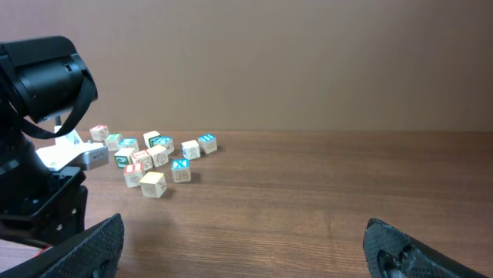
**Question:** If we only count the gripper's forward direction, how far is the cube at x=152, y=181 from the fingertips (mm)? Reply in plain English.
**Answer:** Looks like 263 mm.

**Question:** teleop check: sideways distance from claw to the cube at x=152, y=181 (mm)? Reply in plain English.
**Answer:** Probably 148 mm to the left.

